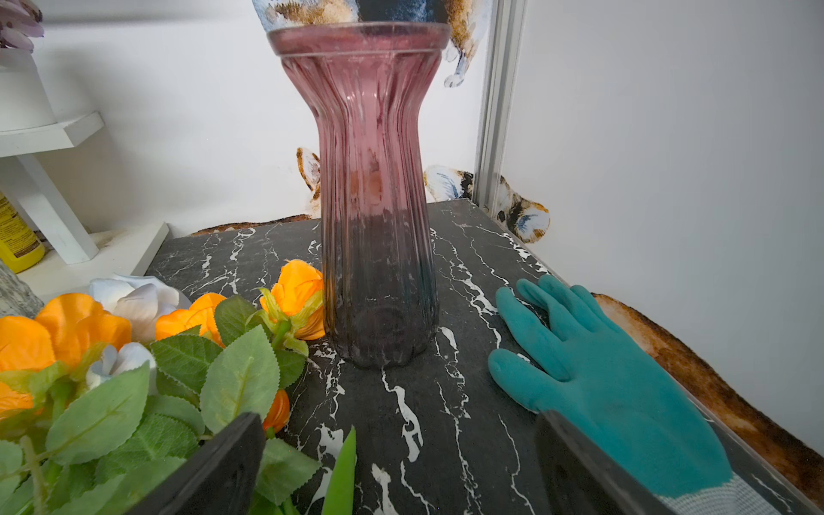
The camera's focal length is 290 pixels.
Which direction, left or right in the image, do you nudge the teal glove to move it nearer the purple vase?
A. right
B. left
B. left
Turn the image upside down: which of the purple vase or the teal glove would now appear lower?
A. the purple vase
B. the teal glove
A. the purple vase
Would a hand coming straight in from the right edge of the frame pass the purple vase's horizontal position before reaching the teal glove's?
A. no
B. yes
A. no
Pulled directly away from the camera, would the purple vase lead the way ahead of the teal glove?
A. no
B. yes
A. no
